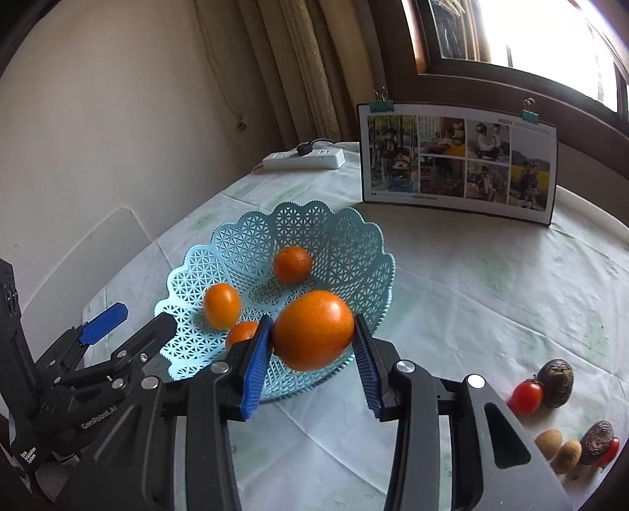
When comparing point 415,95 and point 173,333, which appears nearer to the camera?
point 173,333

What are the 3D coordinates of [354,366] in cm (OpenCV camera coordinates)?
(3.2, 8.4, 17.4)

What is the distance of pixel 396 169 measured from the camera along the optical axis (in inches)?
11.62

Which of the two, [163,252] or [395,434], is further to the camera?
[163,252]

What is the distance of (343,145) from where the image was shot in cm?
50.8

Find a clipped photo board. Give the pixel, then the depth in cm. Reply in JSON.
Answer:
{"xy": [459, 160], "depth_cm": 25.0}

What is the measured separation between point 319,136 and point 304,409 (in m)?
0.795

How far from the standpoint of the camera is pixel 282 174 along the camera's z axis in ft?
1.582

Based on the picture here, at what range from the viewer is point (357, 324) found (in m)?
0.109

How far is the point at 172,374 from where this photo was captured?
0.445ft

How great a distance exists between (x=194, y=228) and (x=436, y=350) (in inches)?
16.58

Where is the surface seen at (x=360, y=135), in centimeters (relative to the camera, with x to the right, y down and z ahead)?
(6.5, -17.0, 29.6)

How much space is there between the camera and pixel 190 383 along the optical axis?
66 millimetres

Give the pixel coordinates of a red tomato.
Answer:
(525,397)

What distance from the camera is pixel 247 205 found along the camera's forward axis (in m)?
0.413

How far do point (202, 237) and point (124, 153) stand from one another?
18.46 inches

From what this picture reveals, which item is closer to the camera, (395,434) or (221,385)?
(221,385)

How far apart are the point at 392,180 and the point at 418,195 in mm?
41

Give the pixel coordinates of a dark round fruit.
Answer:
(556, 383)

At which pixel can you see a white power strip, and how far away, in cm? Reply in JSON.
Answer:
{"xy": [306, 159], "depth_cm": 46.3}

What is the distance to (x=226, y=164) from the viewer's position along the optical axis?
75.3 cm

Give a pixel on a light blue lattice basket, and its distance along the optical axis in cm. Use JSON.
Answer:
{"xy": [346, 244], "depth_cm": 23.7}
